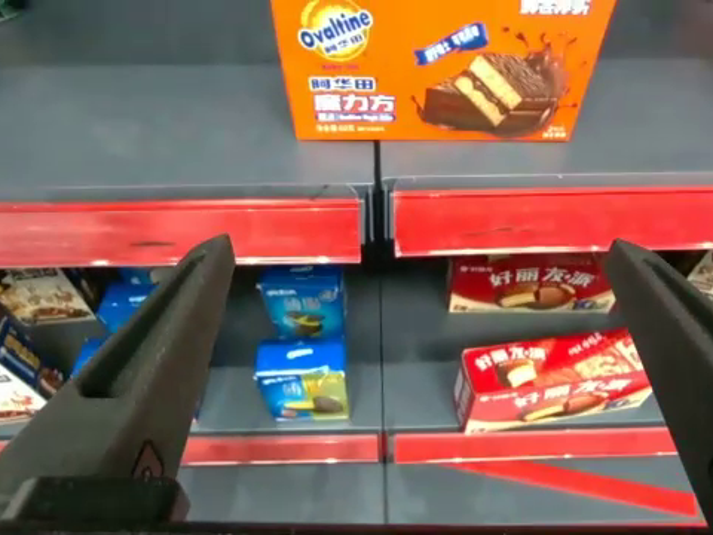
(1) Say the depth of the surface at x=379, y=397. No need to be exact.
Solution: It's about 64cm away.
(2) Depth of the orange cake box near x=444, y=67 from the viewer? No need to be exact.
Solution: 29cm, roughly.
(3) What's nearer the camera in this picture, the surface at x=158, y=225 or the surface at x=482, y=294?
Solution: I'd say the surface at x=158, y=225.
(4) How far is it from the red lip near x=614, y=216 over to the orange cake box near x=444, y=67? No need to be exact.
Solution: The distance is about 15cm.
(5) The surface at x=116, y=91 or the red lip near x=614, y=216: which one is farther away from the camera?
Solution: It's the surface at x=116, y=91.
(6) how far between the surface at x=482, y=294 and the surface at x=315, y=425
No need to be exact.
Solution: 29cm
